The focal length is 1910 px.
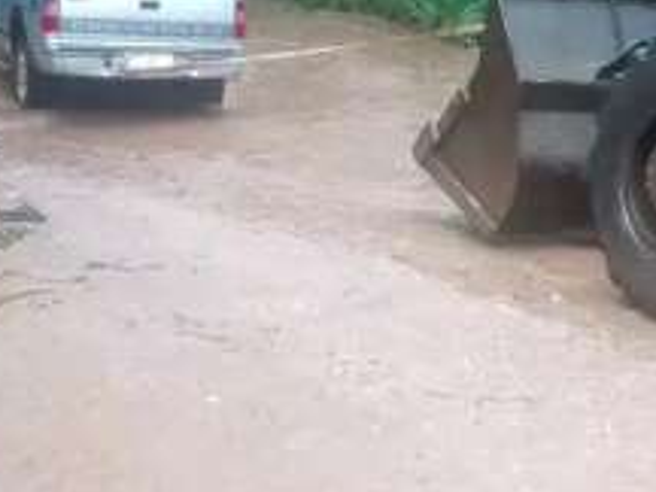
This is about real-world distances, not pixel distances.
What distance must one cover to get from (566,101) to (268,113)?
6564 mm

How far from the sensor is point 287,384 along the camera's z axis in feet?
21.9

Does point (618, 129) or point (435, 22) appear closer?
point (618, 129)

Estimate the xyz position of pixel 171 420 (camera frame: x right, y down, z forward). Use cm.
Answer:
(-50, 56, 619)

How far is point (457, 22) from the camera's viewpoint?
20.0m

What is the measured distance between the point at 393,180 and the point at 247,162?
1247 mm

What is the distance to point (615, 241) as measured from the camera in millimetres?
8032

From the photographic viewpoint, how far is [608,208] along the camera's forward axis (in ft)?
26.5

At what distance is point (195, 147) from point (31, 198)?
9.42 feet

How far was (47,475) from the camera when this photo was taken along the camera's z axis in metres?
5.63

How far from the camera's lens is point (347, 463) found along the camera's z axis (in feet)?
19.0

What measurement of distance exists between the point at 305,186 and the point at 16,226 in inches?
100.0

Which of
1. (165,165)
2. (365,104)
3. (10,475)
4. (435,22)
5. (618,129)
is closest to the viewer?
(10,475)

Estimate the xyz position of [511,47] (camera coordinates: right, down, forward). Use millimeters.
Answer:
(882, -954, 9135)

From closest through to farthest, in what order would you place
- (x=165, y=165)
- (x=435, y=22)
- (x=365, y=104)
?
(x=165, y=165)
(x=365, y=104)
(x=435, y=22)

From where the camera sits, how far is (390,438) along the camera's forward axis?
6035 mm

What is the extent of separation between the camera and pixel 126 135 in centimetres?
1411

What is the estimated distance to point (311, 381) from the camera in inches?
265

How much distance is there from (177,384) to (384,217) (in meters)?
4.01

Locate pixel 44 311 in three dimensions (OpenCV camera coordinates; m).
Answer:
(-1.14, 0.26, 7.71)

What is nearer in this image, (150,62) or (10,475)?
(10,475)

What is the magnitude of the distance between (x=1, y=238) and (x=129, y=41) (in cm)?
543
